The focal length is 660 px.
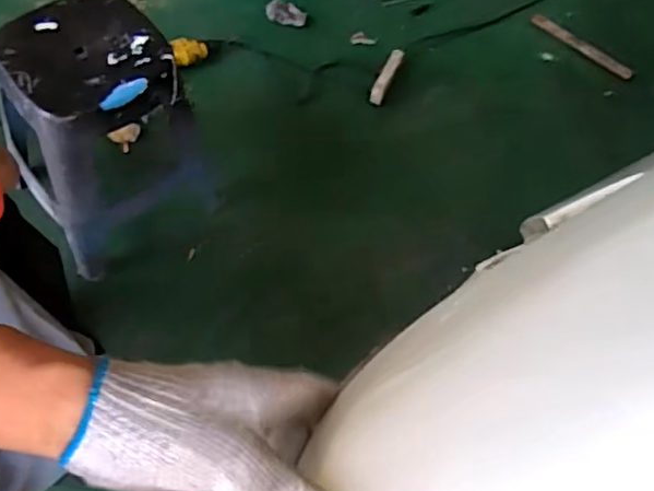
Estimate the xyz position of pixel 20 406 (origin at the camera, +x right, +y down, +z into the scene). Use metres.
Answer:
(-0.150, 0.077, 0.301)

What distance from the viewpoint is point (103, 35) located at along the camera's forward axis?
48.74 inches

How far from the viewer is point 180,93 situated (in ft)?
4.181

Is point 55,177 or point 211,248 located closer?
point 55,177

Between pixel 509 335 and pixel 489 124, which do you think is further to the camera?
pixel 489 124

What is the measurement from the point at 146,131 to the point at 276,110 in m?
0.355

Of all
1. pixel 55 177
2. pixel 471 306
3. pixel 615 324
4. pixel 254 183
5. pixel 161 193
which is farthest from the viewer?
pixel 254 183

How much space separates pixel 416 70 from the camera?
74.94 inches

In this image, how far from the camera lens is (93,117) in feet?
3.748

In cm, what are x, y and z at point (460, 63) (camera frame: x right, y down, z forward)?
(36.1, -51.5, 192.1)

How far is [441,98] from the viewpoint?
184.0 centimetres

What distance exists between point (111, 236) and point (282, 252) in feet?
1.306

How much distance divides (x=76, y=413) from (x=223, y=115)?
1.526 m

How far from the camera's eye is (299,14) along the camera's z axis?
197.8cm

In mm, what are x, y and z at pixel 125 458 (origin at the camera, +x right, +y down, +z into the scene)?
(-94, 98, 293)

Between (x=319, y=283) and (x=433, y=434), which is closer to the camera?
(x=433, y=434)

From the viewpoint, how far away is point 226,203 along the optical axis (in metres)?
1.631

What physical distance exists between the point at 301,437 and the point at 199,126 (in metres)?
1.448

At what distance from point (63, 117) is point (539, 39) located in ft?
4.874

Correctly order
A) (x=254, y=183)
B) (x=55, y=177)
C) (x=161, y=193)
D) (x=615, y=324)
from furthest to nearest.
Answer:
(x=254, y=183), (x=161, y=193), (x=55, y=177), (x=615, y=324)

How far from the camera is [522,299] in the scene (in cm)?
39.2

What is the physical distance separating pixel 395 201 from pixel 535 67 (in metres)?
0.646

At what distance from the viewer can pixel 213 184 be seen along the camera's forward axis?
165.8 cm
